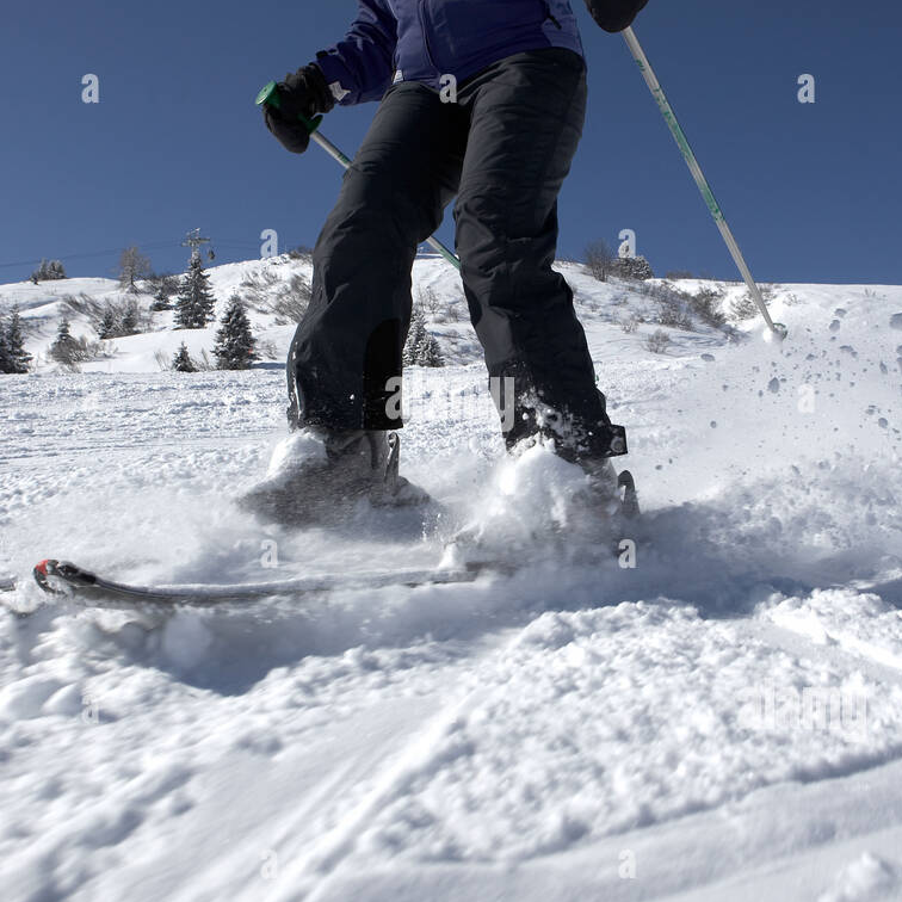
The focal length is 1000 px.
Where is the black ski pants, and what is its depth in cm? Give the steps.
Position in the image: (490, 251)
Edge pixels: (395, 426), (511, 55)
Span in the image = sqrt((511 - 395)^2 + (426 - 55)^2) = 389 px
True span ≈ 81.9 cm
Depth = focal length * true span / span in the image = 1000 * 81.9 / 389 = 210.5 cm
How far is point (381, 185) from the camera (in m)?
2.190
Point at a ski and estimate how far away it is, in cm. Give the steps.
Position in the image: (230, 592)
Edge pixels: (38, 586), (486, 569)
Span in the image = sqrt((486 - 38)^2 + (586 - 569)^2) = 448 px
True span ≈ 68.4 cm
Depth = focal length * true span / span in the image = 1000 * 68.4 / 448 = 152.7 cm
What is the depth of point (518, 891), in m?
0.983
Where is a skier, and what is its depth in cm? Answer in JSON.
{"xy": [455, 105], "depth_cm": 235.4}
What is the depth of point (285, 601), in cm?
158.7
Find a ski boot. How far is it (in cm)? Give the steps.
Position in the image: (329, 477)
Edge pixels: (239, 498), (397, 464)
Span in the image = sqrt((397 - 239)^2 + (498 - 464)^2) = 162 px
True span ≈ 33.2 cm
Depth = focal length * true span / span in the image = 1000 * 33.2 / 162 = 204.9 cm
